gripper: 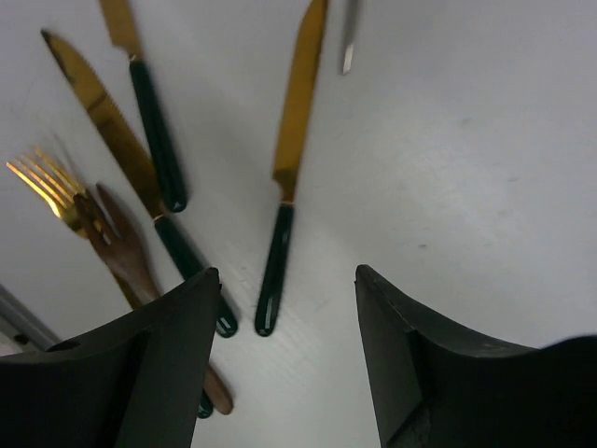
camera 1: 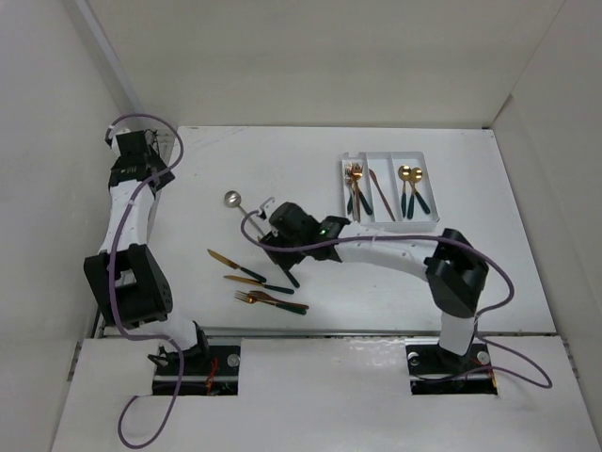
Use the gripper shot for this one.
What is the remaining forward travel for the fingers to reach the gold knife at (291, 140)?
89 mm
